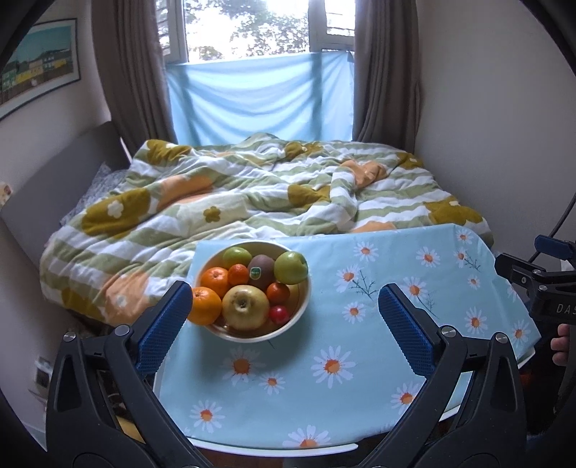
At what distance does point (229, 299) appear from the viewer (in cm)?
29.3

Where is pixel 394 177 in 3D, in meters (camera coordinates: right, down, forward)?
(0.524, -0.207, 0.973)

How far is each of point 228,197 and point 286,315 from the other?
0.617 meters

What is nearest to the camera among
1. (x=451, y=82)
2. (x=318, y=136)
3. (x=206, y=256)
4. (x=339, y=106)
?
(x=206, y=256)

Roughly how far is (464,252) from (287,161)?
0.974 m

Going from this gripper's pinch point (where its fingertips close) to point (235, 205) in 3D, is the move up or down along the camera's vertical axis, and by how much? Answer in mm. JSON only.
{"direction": "up", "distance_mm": 90}

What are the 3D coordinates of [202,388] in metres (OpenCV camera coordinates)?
(-0.123, 0.247, 0.239)

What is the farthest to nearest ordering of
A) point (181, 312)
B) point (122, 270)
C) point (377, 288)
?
1. point (122, 270)
2. point (377, 288)
3. point (181, 312)

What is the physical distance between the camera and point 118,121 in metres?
1.106

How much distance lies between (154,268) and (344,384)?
2.189 ft

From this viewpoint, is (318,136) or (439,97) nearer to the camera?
(439,97)

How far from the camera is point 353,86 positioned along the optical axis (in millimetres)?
1296

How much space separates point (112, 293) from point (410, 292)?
855mm

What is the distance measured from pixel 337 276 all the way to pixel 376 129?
132.5 cm

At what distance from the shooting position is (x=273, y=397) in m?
0.234

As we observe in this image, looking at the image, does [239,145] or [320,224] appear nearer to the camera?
[320,224]

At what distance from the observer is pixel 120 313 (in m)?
0.524

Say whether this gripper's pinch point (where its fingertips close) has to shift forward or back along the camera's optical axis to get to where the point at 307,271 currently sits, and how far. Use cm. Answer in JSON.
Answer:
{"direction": "forward", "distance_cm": 21.5}

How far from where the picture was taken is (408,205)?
31.36 inches

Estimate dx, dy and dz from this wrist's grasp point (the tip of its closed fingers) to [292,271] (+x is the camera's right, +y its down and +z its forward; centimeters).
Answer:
(1.0, 4.4, 20.4)

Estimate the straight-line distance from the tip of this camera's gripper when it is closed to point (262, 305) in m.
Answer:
0.191

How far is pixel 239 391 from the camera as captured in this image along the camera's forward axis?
0.240 m

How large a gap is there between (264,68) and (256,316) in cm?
148.8

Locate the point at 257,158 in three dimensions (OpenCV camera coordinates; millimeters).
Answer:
(-149, -312, 1102)

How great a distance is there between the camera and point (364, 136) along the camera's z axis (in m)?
1.411

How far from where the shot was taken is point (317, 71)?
1.255m
